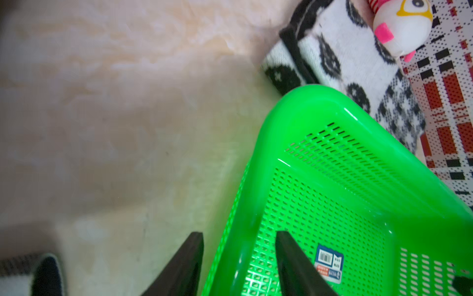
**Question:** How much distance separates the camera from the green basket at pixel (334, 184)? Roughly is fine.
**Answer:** 0.22 m

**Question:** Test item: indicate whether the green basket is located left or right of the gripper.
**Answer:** right

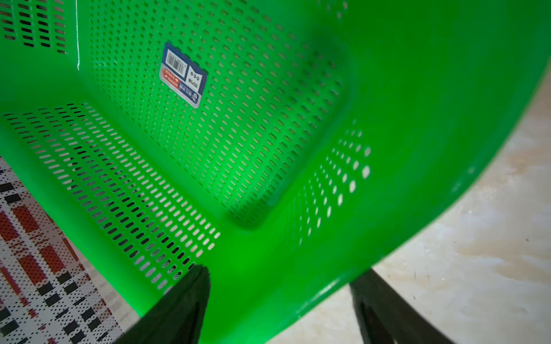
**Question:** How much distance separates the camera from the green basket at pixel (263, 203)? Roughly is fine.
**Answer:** 0.19 m

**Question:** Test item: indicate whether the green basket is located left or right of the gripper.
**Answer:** left

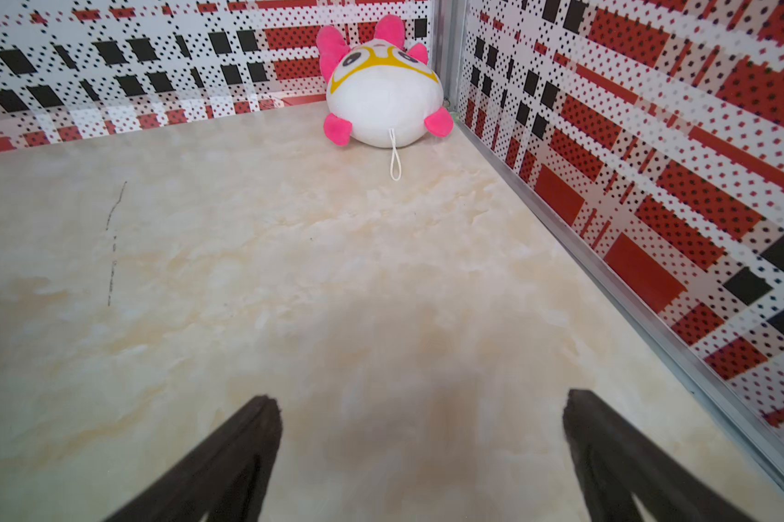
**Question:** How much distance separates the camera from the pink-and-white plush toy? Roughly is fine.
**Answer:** 0.31 m

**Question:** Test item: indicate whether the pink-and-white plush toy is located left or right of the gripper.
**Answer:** left

